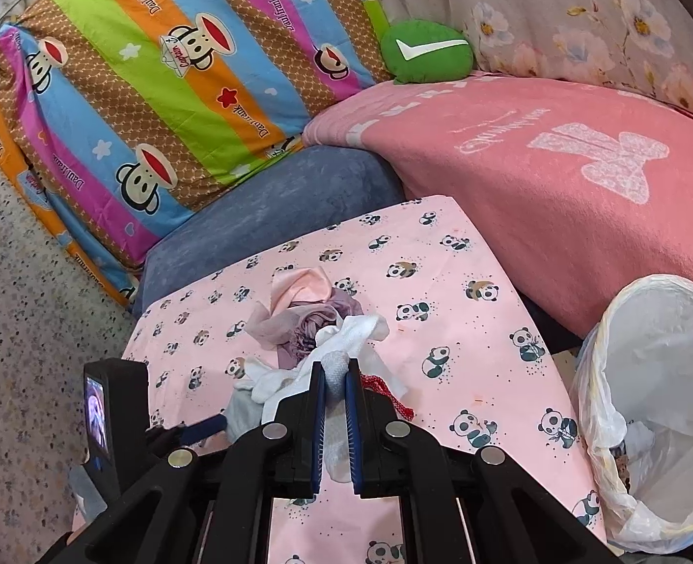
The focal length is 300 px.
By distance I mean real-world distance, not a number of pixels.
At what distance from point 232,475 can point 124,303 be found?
3.496 feet

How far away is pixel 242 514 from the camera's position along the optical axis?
0.046 metres

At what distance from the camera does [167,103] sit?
2.186ft

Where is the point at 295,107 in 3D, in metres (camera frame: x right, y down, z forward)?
(-0.166, -0.593, 0.902)

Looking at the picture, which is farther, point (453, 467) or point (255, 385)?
point (255, 385)

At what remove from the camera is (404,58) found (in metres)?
0.907

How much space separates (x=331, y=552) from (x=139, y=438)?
0.161 metres

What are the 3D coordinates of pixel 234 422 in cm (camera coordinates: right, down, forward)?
(-10.5, 13.1, 25.1)

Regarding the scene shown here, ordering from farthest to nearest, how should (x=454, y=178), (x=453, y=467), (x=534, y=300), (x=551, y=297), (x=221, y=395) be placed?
1. (x=454, y=178)
2. (x=534, y=300)
3. (x=551, y=297)
4. (x=221, y=395)
5. (x=453, y=467)

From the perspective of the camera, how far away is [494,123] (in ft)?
1.580

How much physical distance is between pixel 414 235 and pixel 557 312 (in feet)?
0.864

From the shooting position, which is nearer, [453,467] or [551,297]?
[453,467]

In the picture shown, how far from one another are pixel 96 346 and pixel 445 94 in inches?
47.73

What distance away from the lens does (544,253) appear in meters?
0.376

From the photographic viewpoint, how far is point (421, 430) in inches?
3.02

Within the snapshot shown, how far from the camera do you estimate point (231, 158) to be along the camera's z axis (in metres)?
0.878

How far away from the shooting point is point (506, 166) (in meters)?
0.374

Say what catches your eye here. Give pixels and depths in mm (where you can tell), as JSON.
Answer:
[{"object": "white glove", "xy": [339, 362], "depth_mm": 117}, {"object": "white-lined bin", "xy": [663, 411]}]
